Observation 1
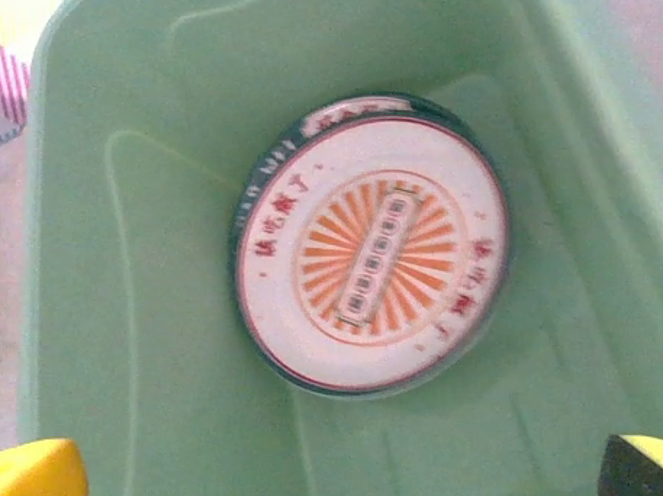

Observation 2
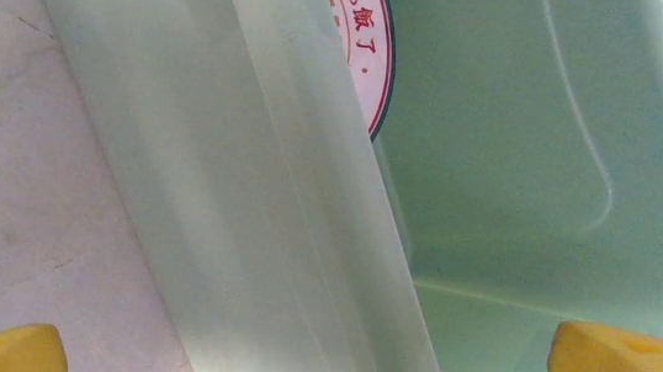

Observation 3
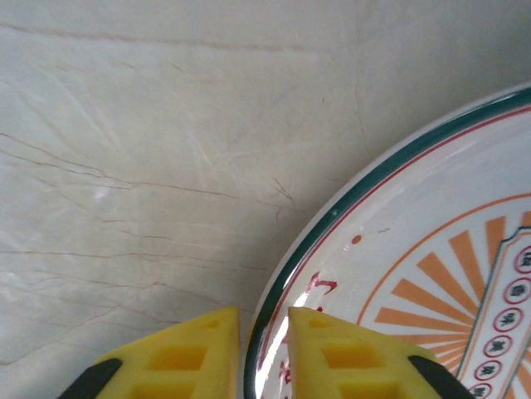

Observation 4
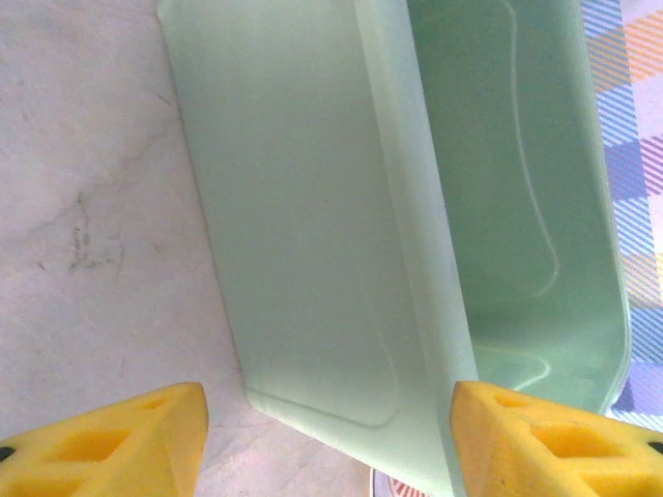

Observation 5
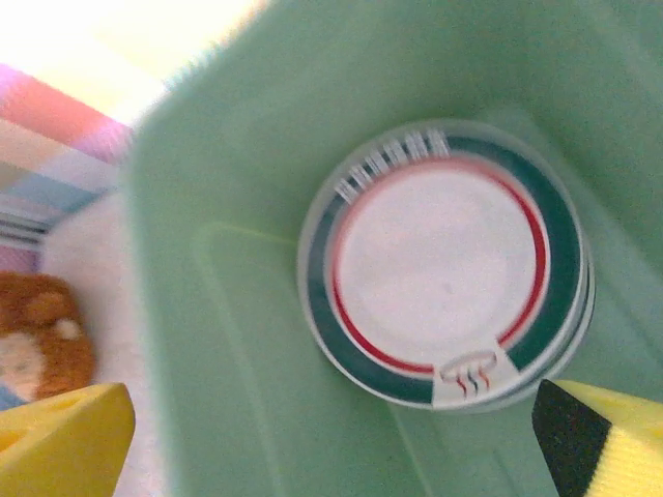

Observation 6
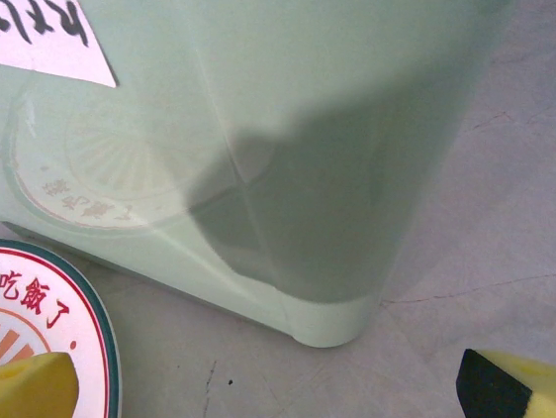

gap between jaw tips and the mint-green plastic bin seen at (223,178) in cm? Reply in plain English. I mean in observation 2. The fingertips are 6.4 centimetres from the mint-green plastic bin seen at (223,178).
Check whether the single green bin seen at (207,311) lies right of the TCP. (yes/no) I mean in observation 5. No
